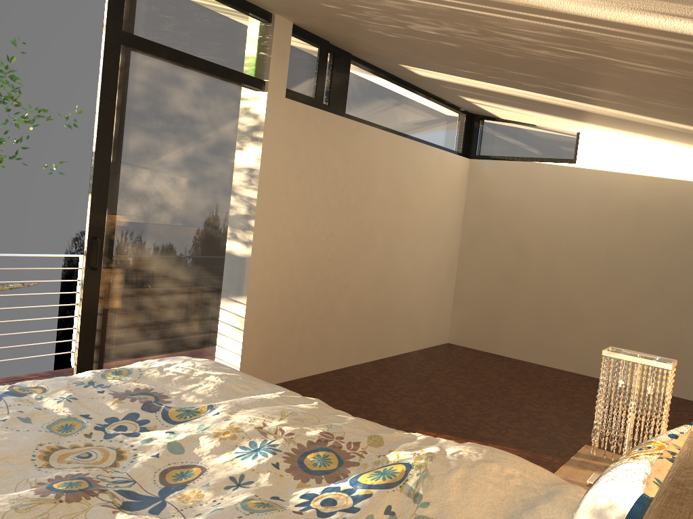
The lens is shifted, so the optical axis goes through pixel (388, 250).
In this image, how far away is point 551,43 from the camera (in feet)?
9.46

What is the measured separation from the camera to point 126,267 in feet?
10.5

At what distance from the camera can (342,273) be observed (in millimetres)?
4724

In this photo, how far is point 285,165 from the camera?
4.06m

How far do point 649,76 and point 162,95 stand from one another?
256 centimetres

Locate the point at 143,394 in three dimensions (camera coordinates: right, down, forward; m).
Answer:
(-0.83, 0.49, 2.02)

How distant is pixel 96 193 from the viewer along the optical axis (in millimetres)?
3004

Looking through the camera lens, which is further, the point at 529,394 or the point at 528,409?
the point at 529,394

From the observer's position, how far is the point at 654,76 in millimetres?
3017

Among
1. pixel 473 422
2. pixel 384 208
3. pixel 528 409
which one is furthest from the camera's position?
pixel 384 208

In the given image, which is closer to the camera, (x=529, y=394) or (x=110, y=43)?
(x=110, y=43)

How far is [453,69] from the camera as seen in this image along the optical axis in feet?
13.7

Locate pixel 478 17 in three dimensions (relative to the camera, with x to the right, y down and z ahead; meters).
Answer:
(0.42, -1.08, 2.76)

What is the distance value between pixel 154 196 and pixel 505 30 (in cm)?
204

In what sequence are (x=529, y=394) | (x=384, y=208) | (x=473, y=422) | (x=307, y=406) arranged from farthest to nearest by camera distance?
(x=384, y=208) > (x=529, y=394) > (x=473, y=422) > (x=307, y=406)

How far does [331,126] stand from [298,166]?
0.46 m

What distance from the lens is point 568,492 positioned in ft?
4.92

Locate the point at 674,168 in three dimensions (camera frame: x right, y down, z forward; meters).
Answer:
(2.50, -0.72, 5.23)

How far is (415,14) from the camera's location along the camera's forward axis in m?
2.98

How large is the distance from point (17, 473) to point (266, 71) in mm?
3003

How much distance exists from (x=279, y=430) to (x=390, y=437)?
13.7 inches

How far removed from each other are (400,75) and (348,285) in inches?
71.5

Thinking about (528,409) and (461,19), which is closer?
(461,19)
